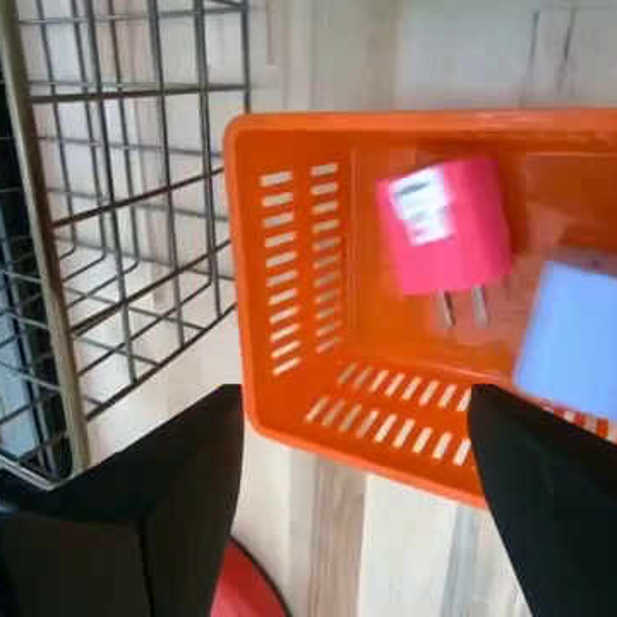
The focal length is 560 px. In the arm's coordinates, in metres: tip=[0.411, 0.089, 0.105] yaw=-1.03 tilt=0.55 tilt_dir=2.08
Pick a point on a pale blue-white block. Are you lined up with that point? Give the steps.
Pale blue-white block: pixel (607, 335)
Spot straight below the gripper: (499, 282)
Error right in the image ≈ 0.037 m
Error up in the image ≈ -0.004 m
Image right, in the arm's axes = (cos(yaw), sin(yaw)) = (cos(-1.03), sin(-1.03)) = (0.515, -0.857)
Image up, in the arm's axes = (-sin(yaw), cos(yaw)) = (0.857, 0.515)
Move = error right × image right + error up × image up = 0.037 × (0.515, -0.857) + (-0.004) × (0.857, 0.515) = (0.016, -0.034) m
New position = tip + move = (0.411, 0.089) + (0.016, -0.034) = (0.427, 0.055) m
Length of the move = √(0.016² + (-0.034)²) = 0.038 m
Lined up (within 0.02 m)? 0.038 ≥ 0.02, so no
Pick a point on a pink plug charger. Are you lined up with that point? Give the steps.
Pink plug charger: pixel (444, 232)
Spot straight below the gripper: (499, 282)
Error right in the image ≈ -0.010 m
Error up in the image ≈ 0.022 m
Image right, in the arm's axes = (cos(yaw), sin(yaw)) = (cos(-1.03), sin(-1.03)) = (0.515, -0.857)
Image up, in the arm's axes = (-sin(yaw), cos(yaw)) = (0.857, 0.515)
Move = error right × image right + error up × image up = -0.010 × (0.515, -0.857) + 0.022 × (0.857, 0.515) = (0.014, 0.020) m
New position = tip + move = (0.411, 0.089) + (0.014, 0.020) = (0.425, 0.109) m
Length of the move = √(0.014² + 0.020²) = 0.024 m
Lined up (within 0.02 m)? 0.024 ≥ 0.02, so no
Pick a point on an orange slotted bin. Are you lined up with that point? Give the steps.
Orange slotted bin: pixel (307, 257)
Spot straight below the gripper: (499, 282)
Error right in the image ≈ -0.066 m
Error up in the image ≈ 0.006 m
Image right, in the arm's axes = (cos(yaw), sin(yaw)) = (cos(-1.03), sin(-1.03)) = (0.515, -0.857)
Image up, in the arm's axes = (-sin(yaw), cos(yaw)) = (0.857, 0.515)
Move = error right × image right + error up × image up = -0.066 × (0.515, -0.857) + 0.006 × (0.857, 0.515) = (-0.029, 0.060) m
New position = tip + move = (0.411, 0.089) + (-0.029, 0.060) = (0.382, 0.149) m
Length of the move = √((-0.029)² + 0.060²) = 0.067 m
Lined up (within 0.02 m)? 0.067 ≥ 0.02, so no
